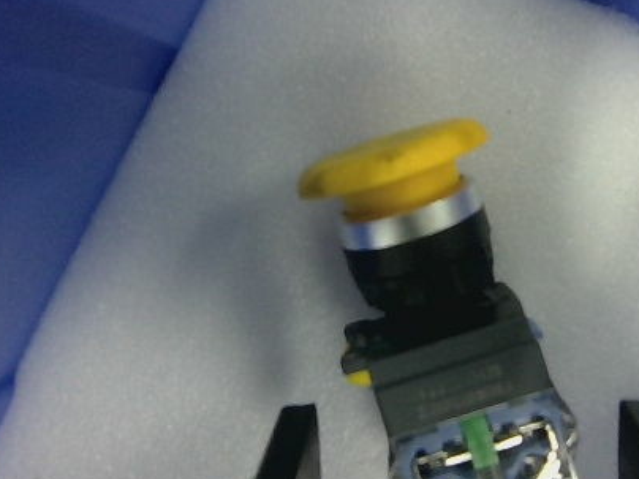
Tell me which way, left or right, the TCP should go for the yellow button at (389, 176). left
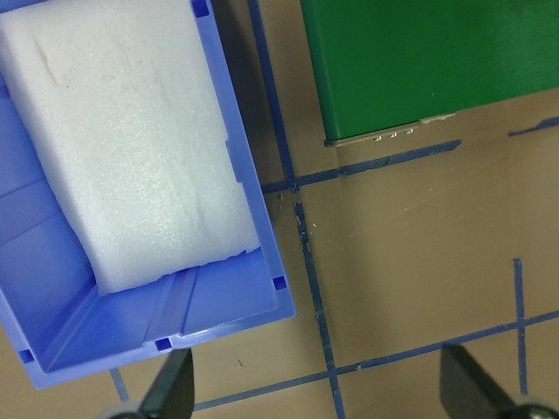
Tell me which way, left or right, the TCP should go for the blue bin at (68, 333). left
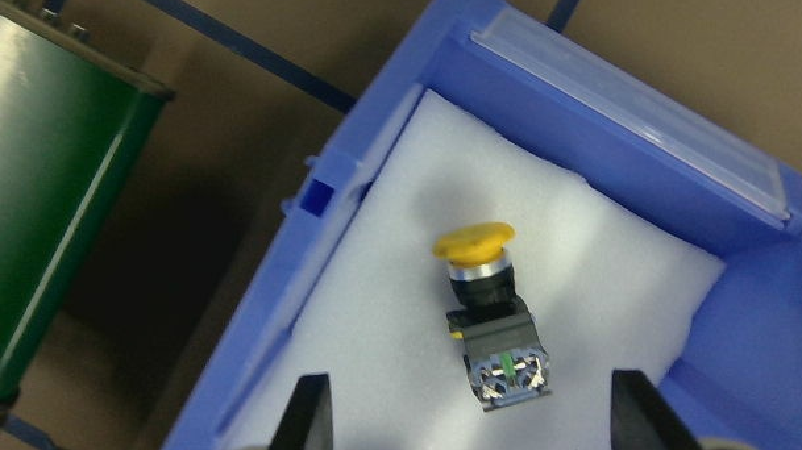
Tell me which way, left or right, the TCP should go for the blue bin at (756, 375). right
